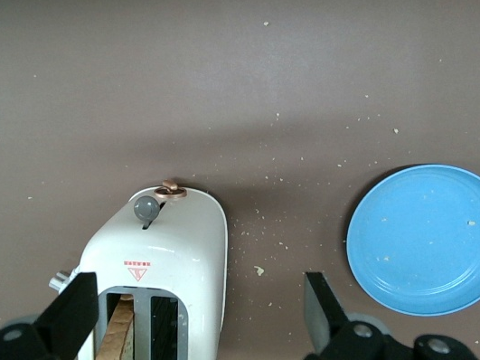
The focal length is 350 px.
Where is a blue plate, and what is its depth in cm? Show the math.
Location: (429, 238)
Edge pixels: (428, 165), (428, 315)
Size in the image = 315 - 165 = 150 px
Real size ≈ 19.7 cm
Distance = focal length × real size / size in the image = 350 × 19.7 / 150 = 46.0 cm
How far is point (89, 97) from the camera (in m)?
0.46
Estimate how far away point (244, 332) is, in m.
0.49
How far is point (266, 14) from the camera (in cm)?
42.7
